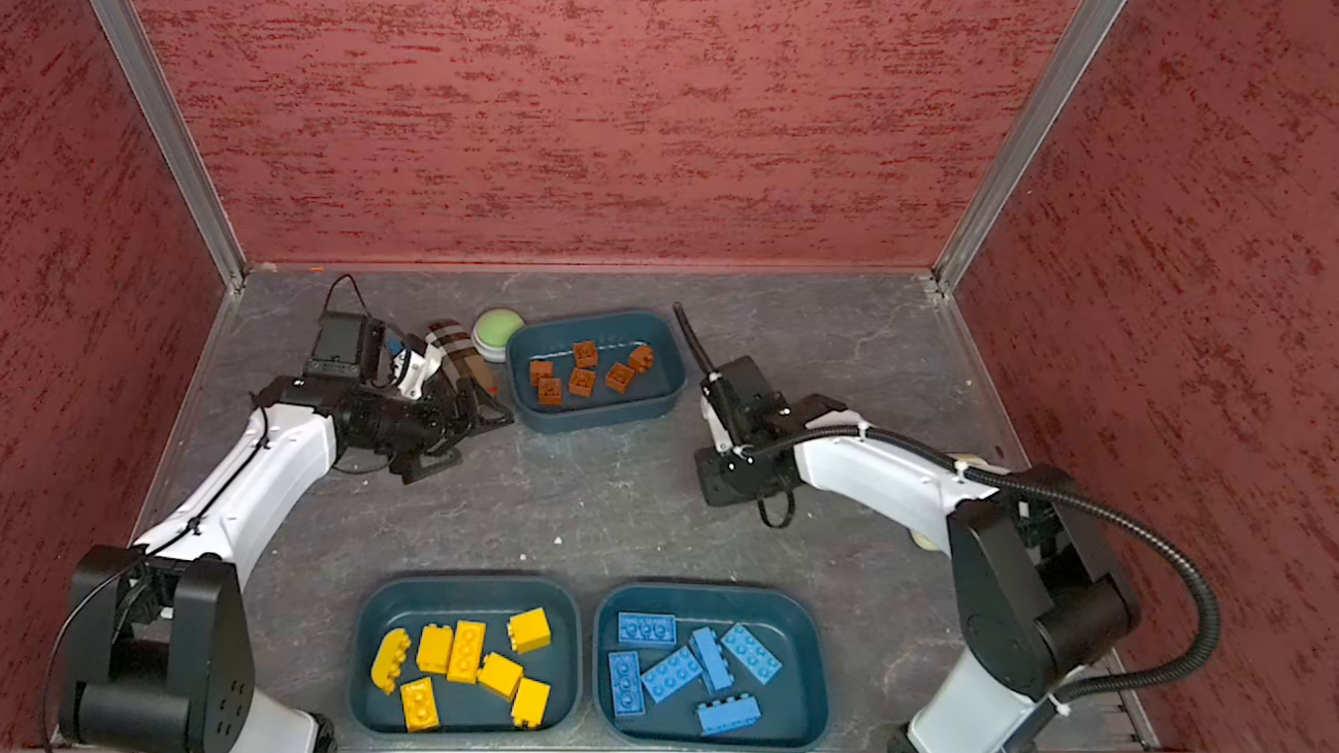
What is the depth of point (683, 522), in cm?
96.1
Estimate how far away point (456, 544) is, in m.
0.93
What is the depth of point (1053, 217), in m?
1.04
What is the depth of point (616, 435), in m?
1.04
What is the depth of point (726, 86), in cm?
102.3
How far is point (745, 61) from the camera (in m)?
0.99
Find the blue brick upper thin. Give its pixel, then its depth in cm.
(651, 627), 84.9 cm
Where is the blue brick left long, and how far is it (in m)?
(625, 667), 0.844 m
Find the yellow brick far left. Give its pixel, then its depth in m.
(387, 662), 0.814 m
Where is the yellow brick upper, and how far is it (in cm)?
(418, 697), 80.5 cm
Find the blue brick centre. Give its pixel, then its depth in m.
(679, 669), 0.818 m
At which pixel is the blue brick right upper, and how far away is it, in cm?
(713, 665), 81.6 cm
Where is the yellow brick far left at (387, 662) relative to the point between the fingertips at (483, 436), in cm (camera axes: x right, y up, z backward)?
-10.0, -24.1, 4.4
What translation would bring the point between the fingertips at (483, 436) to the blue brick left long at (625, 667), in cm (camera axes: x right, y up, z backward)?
16.2, -26.0, 1.4
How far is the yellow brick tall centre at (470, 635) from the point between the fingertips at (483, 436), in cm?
22.7
